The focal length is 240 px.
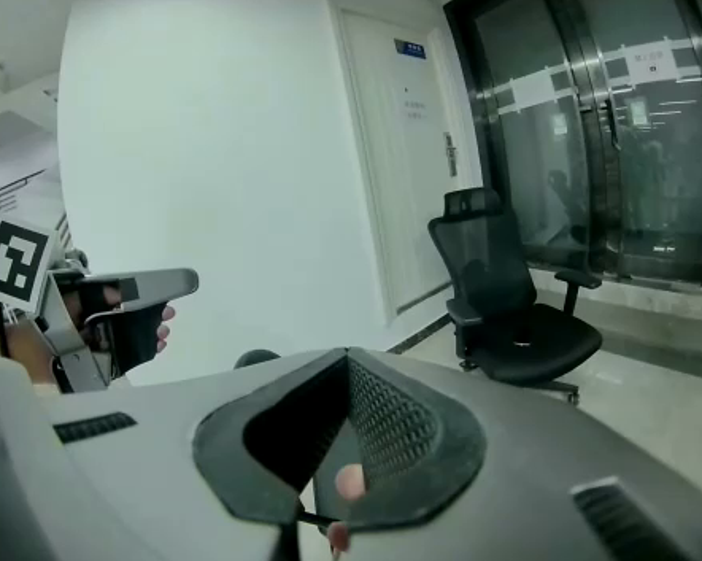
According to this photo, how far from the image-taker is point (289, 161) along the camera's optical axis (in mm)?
1017

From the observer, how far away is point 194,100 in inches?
28.72

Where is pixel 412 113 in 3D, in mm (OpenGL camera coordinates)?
(419, 1090, -1309)

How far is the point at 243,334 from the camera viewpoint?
113.2 cm

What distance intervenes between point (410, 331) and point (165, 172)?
67.47 inches

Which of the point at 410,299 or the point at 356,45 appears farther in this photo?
the point at 410,299

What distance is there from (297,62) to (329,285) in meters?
1.20

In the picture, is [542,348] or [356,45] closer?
[542,348]

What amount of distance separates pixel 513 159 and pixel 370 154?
1.28 meters

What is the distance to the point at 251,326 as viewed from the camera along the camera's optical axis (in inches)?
44.95

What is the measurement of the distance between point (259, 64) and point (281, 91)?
17.8 cm

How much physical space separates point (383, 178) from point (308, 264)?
0.68 meters

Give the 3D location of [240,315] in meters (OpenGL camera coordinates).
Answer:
(-0.524, -0.180, -1.101)

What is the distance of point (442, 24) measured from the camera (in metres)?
1.22

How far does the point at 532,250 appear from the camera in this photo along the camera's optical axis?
172.7 cm

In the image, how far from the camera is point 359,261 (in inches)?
53.40

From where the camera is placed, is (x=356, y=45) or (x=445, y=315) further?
(x=445, y=315)

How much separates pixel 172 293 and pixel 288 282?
1.01 meters

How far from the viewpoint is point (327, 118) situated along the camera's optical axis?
1.04 metres

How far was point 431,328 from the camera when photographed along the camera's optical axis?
1.80m

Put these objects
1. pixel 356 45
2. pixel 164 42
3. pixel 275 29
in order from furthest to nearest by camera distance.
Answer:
pixel 356 45 > pixel 275 29 > pixel 164 42

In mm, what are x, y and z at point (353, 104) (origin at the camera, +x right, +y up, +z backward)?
(16, 950, -1070)

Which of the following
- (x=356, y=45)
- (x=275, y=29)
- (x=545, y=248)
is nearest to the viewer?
(x=275, y=29)
